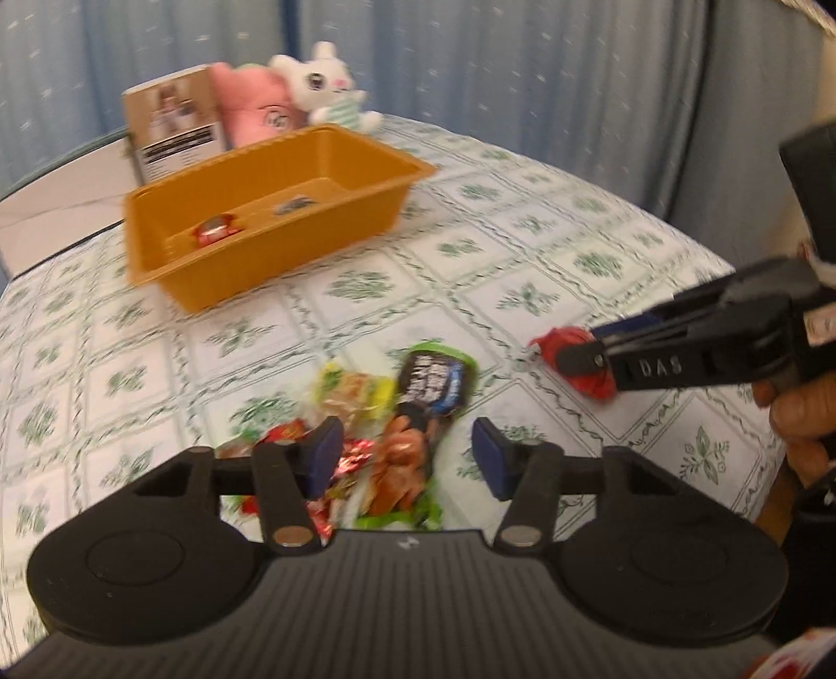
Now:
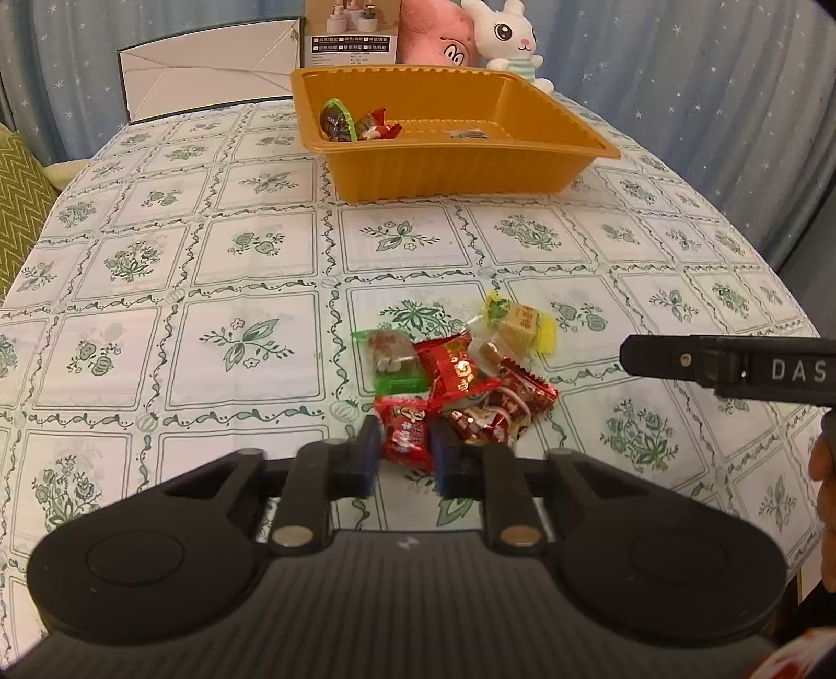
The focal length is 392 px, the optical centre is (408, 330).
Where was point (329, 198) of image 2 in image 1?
[177, 316]
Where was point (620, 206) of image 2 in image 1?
[459, 216]
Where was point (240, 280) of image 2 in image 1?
[118, 420]
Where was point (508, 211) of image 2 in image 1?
[338, 271]
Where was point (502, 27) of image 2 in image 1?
[313, 77]
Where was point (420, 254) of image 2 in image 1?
[258, 347]
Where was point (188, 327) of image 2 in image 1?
[90, 475]
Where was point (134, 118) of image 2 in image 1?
[13, 274]
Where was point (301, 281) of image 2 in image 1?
[164, 407]
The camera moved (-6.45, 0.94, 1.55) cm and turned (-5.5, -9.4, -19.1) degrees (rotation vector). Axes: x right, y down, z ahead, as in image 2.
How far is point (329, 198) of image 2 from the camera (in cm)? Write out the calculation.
Same point in image 1: (177, 316)
Lens distortion: too large to triangulate
Estimated depth ≈ 29.6 cm
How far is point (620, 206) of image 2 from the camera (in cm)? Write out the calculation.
Same point in image 1: (459, 216)
Lens distortion: too large to triangulate
Estimated depth ≈ 35.0 cm
